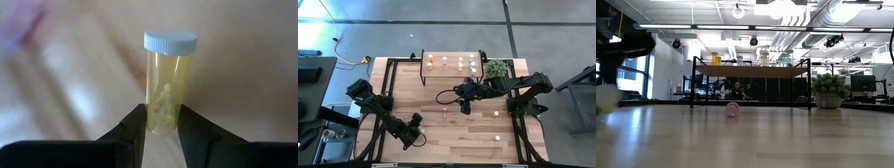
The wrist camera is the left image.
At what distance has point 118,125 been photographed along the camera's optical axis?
0.236 feet

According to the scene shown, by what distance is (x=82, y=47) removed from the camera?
0.149 metres

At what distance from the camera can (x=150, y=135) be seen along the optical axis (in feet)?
0.432

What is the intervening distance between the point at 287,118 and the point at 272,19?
0.058m

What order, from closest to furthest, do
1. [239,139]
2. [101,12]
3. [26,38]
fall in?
[239,139] < [101,12] < [26,38]

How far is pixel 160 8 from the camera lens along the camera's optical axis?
0.111 meters

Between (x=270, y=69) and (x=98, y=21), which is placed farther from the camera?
(x=98, y=21)

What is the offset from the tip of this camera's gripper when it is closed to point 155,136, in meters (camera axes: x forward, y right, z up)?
(0.020, -0.005, -0.025)

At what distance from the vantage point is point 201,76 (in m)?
0.106

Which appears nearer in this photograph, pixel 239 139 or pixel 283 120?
pixel 239 139

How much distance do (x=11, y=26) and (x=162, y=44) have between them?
0.234m

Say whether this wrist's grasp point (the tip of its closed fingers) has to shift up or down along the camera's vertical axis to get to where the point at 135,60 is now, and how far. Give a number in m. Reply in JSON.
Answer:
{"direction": "up", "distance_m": 0.040}

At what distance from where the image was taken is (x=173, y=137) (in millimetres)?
122

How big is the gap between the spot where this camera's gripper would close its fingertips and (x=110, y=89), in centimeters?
5.9

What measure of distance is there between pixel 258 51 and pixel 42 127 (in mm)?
251

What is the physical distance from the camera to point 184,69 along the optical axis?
0.279 ft

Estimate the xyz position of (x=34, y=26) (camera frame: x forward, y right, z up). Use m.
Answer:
(0.176, -0.136, 0.069)

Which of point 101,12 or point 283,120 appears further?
point 101,12

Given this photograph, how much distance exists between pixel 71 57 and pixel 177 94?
12.4cm

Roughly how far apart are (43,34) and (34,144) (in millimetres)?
183

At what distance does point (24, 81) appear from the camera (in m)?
0.204

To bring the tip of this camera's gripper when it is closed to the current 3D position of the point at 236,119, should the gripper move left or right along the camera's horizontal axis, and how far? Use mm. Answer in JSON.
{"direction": "right", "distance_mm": 48}

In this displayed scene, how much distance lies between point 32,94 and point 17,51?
6.1 centimetres

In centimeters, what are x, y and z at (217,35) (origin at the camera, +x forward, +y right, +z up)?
(9.8, 4.4, 3.3)

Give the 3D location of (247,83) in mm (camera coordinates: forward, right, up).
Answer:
(95, 62, 1)

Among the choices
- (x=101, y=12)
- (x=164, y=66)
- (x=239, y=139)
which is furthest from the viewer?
(x=101, y=12)

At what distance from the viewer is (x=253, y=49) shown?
9.1cm
